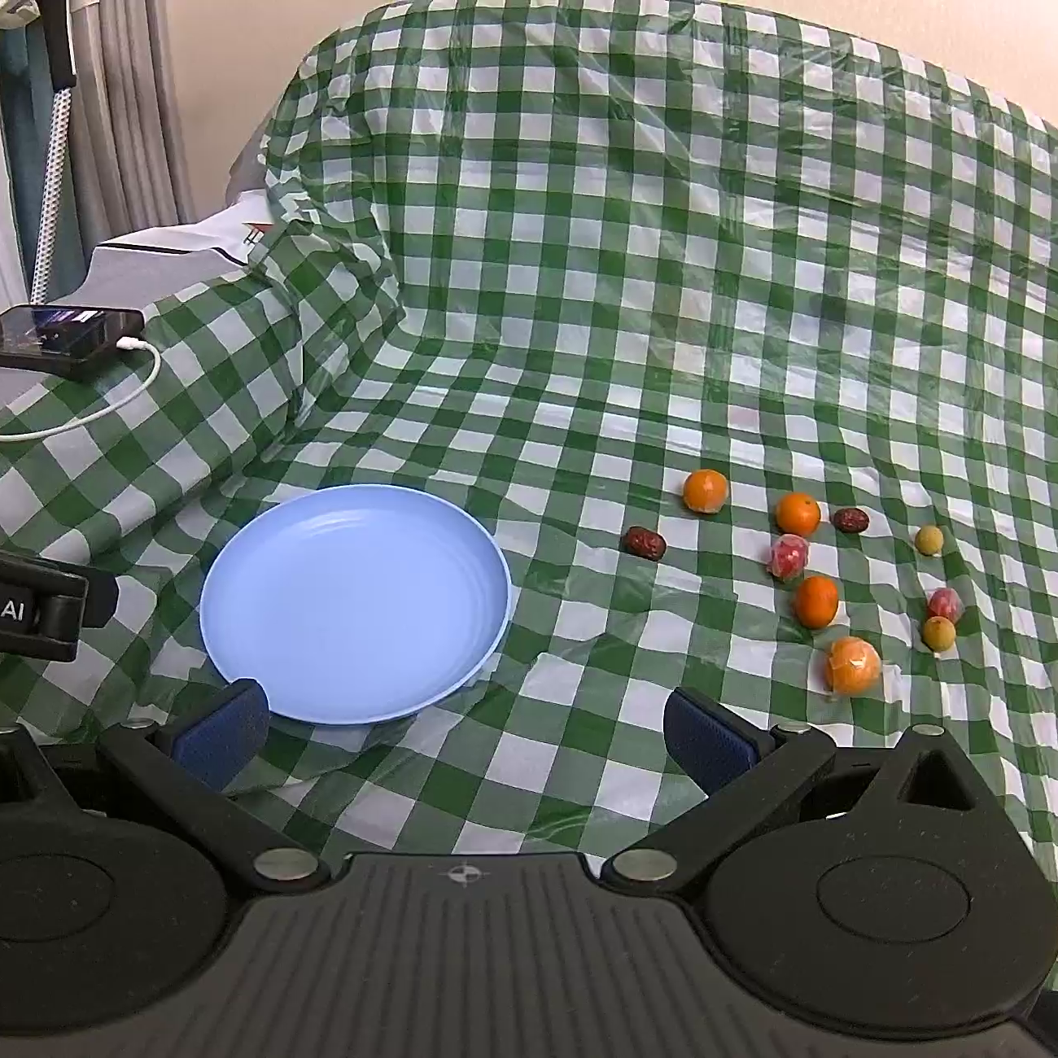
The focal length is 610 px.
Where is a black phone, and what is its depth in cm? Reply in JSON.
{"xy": [58, 339], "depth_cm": 34.3}
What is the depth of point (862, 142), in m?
0.427
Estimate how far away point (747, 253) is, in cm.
52.4
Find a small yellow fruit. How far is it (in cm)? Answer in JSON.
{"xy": [940, 633], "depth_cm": 34.9}
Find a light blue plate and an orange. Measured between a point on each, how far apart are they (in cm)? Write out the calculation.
Light blue plate: at (360, 601), depth ≈ 39.5 cm
Orange: at (818, 592), depth ≈ 36.9 cm
Offset in the image plane ≈ 31.1 cm
Depth offset = 39.5 - 36.9 = 2.6 cm
Distance = sqrt(offset in the image plane^2 + depth offset^2) = sqrt(31.1^2 + 2.6^2) = 31.2 cm
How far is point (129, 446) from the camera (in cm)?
36.2
